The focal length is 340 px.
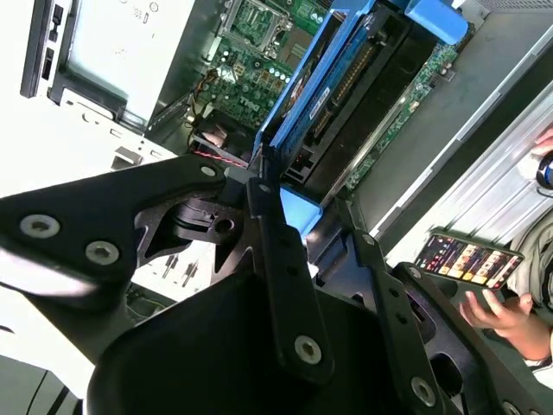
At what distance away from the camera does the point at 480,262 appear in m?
0.539

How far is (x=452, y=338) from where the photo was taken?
0.322ft

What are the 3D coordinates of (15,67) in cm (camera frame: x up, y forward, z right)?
(11.1, 27.1, -20.9)

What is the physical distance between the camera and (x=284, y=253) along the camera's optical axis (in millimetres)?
89

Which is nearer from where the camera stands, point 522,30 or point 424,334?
point 424,334

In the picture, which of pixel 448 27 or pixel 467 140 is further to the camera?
pixel 467 140

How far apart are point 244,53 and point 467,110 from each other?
0.246 metres

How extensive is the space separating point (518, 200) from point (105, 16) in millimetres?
553

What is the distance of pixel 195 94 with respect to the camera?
16.45 inches

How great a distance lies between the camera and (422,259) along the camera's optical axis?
0.540 metres

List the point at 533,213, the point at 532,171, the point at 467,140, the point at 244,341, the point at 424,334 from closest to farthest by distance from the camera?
the point at 244,341, the point at 424,334, the point at 467,140, the point at 532,171, the point at 533,213

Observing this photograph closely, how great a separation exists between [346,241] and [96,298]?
0.086m

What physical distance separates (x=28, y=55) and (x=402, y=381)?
334mm

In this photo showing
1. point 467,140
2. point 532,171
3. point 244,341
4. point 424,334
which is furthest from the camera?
point 532,171

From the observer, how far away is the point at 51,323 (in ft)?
0.200

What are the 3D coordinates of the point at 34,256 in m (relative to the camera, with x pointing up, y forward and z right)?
(-0.009, 0.060, -0.043)

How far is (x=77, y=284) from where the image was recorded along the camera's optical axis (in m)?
0.062

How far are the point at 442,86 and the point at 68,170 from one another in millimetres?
526

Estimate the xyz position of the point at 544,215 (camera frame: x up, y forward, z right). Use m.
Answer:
(-0.019, 0.660, 0.526)

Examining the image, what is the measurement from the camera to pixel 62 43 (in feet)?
0.872

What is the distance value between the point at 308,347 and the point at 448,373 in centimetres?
5.7

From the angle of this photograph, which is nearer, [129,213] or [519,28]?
[129,213]

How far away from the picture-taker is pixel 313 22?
378mm
